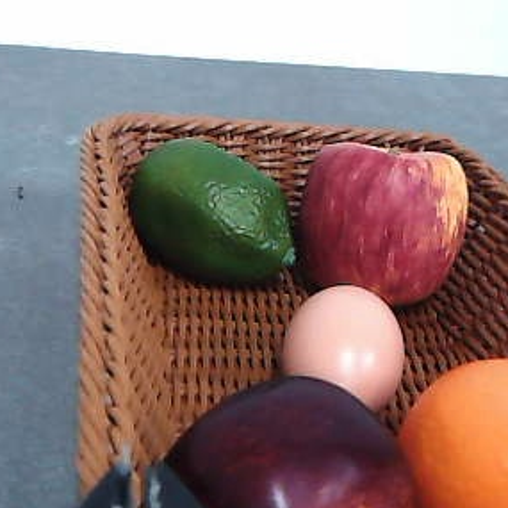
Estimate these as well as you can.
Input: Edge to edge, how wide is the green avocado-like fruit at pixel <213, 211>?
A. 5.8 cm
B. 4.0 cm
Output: A
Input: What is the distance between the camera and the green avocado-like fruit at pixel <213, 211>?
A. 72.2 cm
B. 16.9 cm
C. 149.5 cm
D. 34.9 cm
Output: D
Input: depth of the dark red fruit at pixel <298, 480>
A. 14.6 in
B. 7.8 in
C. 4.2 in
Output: B
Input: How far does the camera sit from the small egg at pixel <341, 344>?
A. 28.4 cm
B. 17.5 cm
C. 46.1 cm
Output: A
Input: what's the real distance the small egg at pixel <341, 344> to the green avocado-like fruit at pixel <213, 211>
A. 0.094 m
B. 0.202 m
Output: A
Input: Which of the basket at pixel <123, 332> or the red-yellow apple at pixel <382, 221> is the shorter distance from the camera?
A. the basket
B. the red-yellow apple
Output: A
